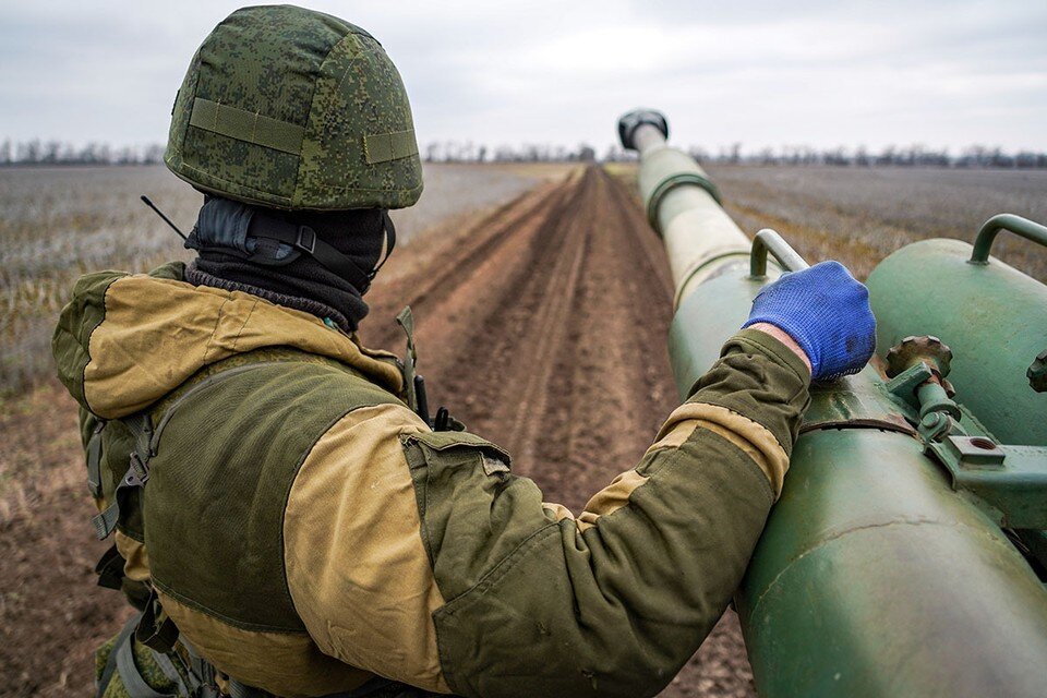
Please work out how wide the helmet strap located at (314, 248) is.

Something like 22 millimeters.

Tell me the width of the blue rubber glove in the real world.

About 121 millimeters across.

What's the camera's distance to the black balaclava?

Close to 926 millimeters.

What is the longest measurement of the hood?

It's 330 millimeters long.

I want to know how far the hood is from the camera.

834 millimeters.

